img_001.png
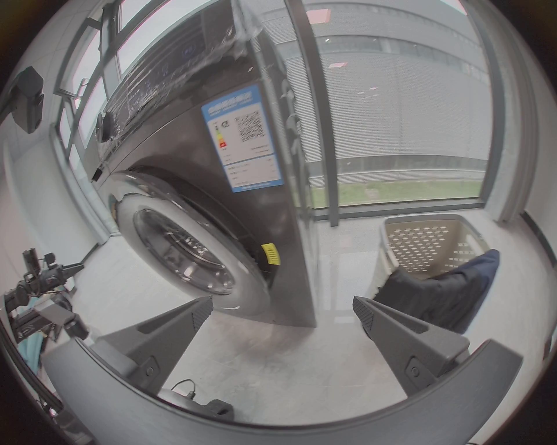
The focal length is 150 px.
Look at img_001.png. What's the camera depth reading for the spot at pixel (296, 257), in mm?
Approx. 249 mm
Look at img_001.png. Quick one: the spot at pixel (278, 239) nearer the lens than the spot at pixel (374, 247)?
Yes
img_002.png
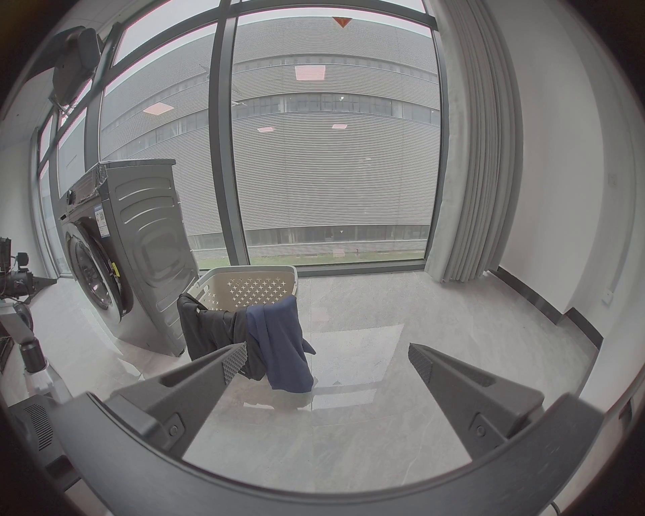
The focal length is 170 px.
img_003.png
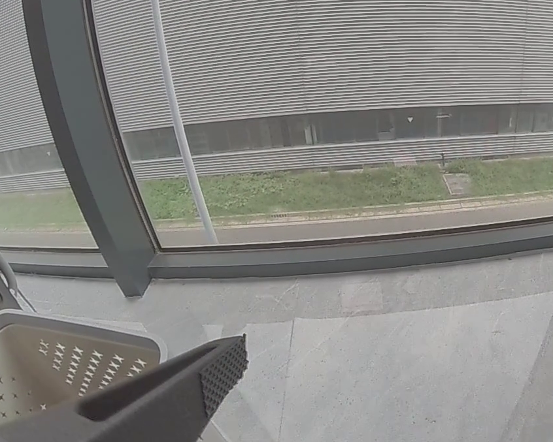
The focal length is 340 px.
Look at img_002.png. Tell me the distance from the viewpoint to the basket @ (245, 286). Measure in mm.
Approx. 697 mm
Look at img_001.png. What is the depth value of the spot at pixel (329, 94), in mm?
Approx. 639 mm
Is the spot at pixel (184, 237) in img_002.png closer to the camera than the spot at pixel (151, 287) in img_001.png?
Yes
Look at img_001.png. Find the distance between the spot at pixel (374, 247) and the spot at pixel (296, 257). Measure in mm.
Approx. 718 mm
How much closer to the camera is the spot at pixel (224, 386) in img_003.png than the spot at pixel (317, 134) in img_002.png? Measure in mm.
825 mm
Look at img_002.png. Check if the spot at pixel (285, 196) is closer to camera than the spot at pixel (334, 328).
No
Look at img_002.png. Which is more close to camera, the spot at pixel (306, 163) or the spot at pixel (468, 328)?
The spot at pixel (468, 328)
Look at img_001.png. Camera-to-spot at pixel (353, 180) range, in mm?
Approx. 919 mm
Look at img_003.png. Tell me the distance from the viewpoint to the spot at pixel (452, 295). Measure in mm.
Approx. 783 mm
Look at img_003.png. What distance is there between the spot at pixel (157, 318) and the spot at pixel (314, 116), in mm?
Approx. 682 mm
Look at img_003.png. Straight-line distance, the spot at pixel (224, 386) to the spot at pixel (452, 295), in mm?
Approx. 822 mm
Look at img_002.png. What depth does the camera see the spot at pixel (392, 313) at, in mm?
Approx. 893 mm
